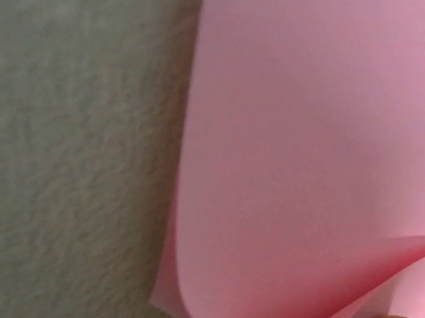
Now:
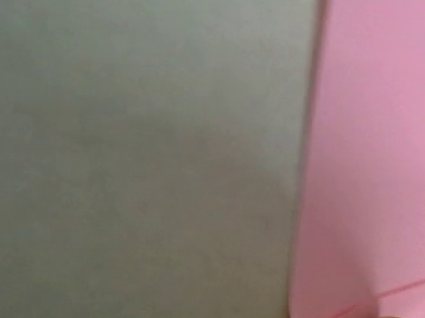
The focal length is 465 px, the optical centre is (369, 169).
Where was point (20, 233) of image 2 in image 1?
out of view
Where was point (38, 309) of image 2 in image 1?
out of view
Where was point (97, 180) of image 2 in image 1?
out of view
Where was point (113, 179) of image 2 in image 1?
out of view
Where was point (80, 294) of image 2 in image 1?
out of view
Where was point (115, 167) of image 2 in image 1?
out of view
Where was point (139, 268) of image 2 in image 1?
out of view
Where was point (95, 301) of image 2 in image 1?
out of view
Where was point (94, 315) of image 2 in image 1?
out of view
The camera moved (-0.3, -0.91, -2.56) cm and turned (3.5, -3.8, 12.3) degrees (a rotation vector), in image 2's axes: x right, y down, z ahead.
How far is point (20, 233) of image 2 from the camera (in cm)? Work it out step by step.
Same point in image 1: out of view, so can't triangulate
Depth: about 4.8 cm
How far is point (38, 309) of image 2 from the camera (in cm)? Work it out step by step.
Same point in image 1: out of view, so can't triangulate
Depth: about 5.2 cm
